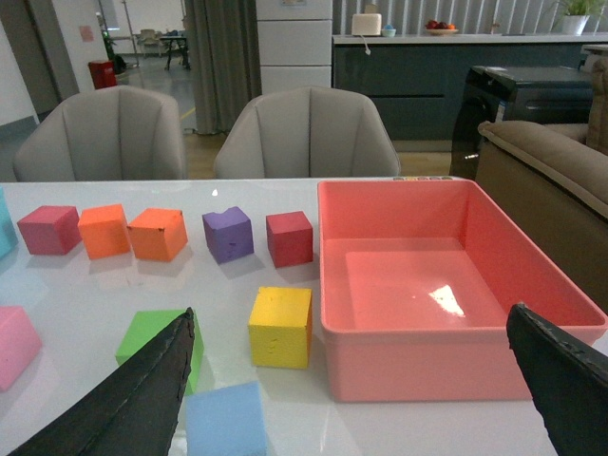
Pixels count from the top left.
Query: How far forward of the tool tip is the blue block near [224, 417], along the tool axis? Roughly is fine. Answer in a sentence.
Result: For the fingertips to be even with the blue block near [224, 417], the arm must advance 10 centimetres.
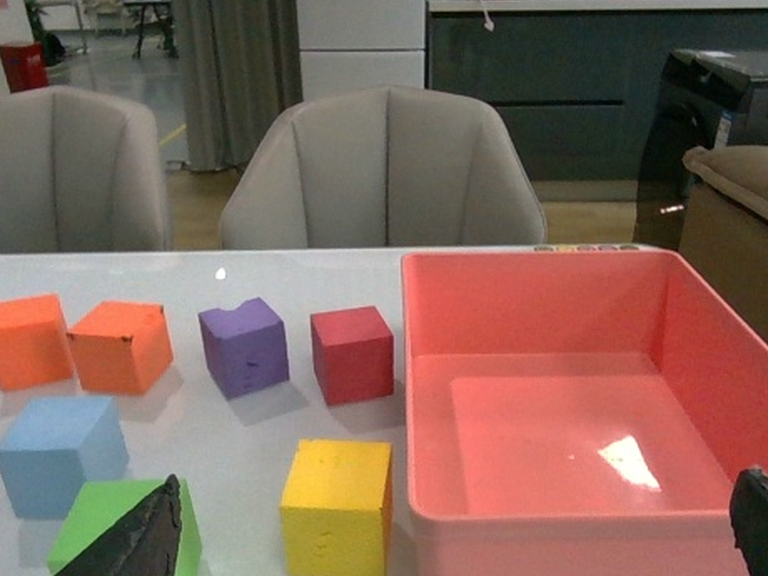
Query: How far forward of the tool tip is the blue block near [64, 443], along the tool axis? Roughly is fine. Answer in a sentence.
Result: For the fingertips to be even with the blue block near [64, 443], the arm must advance 26 centimetres.
